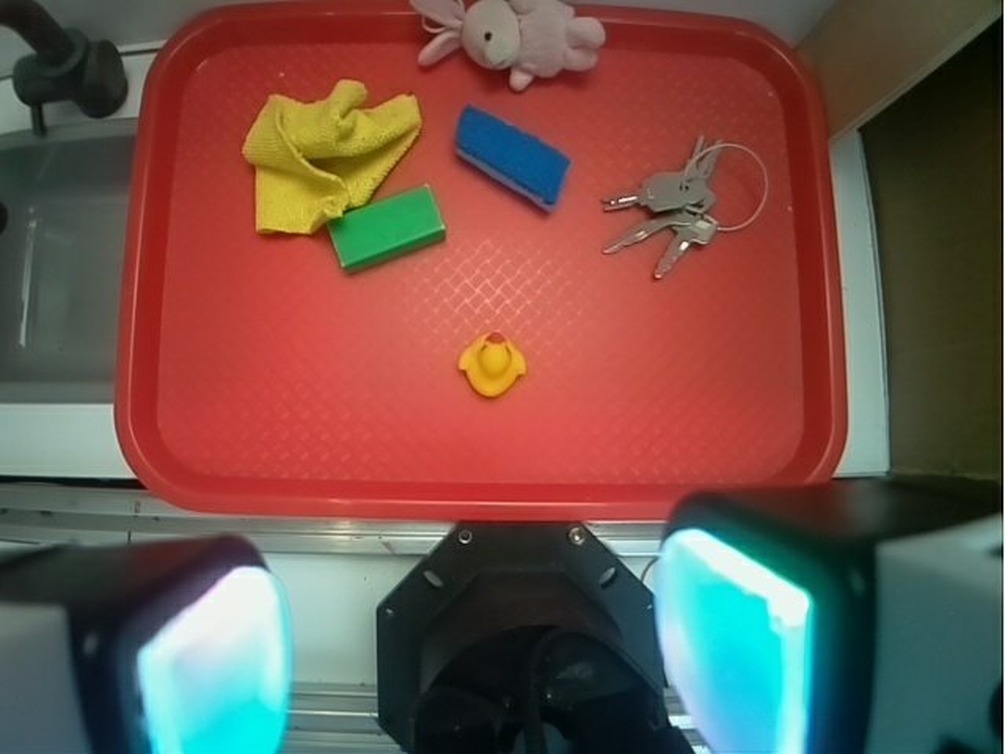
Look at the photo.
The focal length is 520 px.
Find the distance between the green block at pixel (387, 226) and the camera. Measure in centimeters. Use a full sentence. The green block at pixel (387, 226) sits 27.9cm from the camera.
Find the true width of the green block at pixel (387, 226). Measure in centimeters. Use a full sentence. From the image, the width of the green block at pixel (387, 226) is estimated at 3.2cm.
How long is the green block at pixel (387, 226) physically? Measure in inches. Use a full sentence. The object referred to as the green block at pixel (387, 226) is roughly 2.3in long.
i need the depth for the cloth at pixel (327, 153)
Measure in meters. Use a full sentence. From the lens, the cloth at pixel (327, 153) is about 0.263m away.
